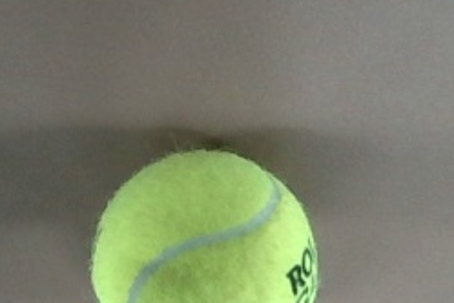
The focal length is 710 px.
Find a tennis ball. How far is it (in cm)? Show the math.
Location: (203, 256)
Endpoints: (99, 299), (311, 233)
Size in pixels = sqrt((311 - 99)**2 + (299 - 233)**2) = 222 px
Actual size ~ 6.3 cm
Distance = focal length * actual size / size in pixels = 710 * 6.3 / 222 = 20.1 cm
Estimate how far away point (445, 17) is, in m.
0.209
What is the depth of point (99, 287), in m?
0.201
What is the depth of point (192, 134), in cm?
22.7
